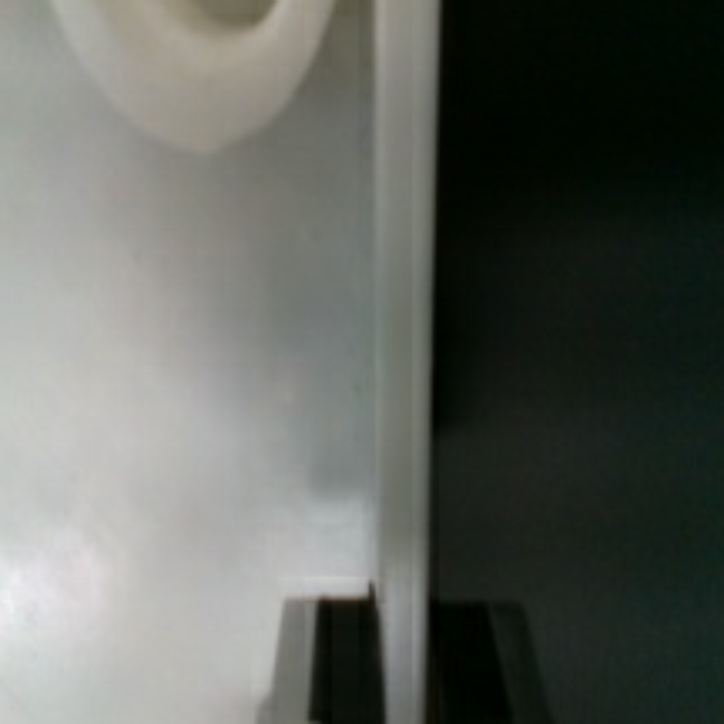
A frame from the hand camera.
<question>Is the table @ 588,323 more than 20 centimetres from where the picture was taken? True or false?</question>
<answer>false</answer>
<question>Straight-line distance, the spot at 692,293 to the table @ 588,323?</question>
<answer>1.9 centimetres</answer>
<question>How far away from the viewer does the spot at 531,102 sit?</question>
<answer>8.9 centimetres</answer>
